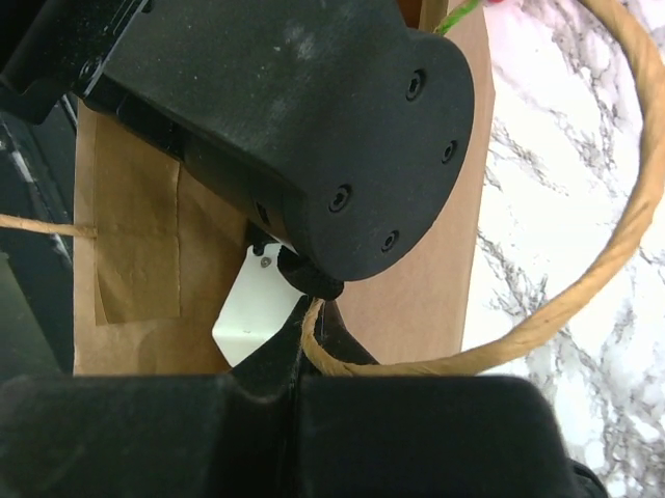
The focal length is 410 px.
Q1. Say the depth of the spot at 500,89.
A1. Close to 17.3 in.

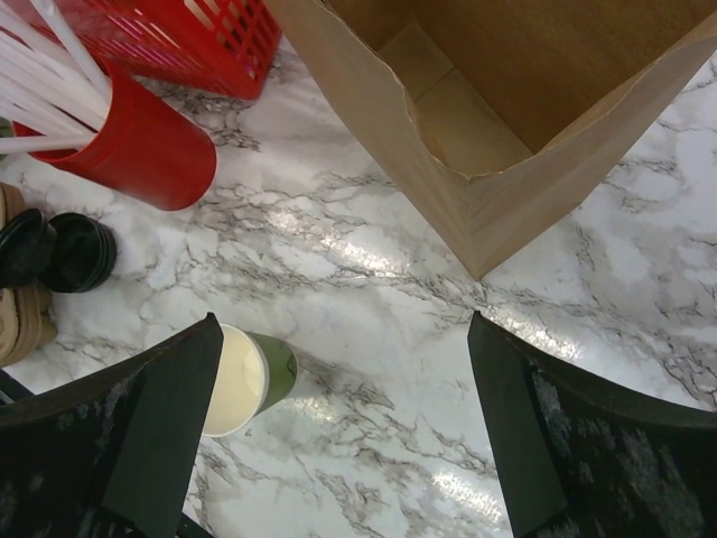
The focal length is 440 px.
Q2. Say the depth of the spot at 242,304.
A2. Close to 18.5 in.

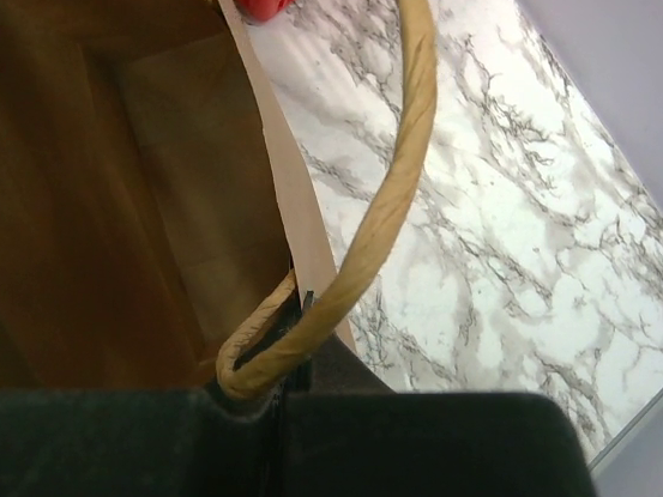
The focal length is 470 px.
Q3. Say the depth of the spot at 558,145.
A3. Close to 21.4 in.

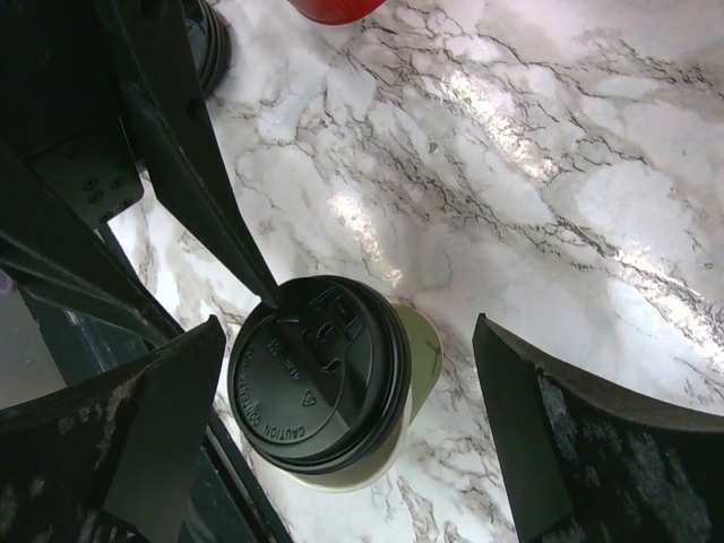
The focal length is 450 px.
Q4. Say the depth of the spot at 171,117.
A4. Close to 5.6 in.

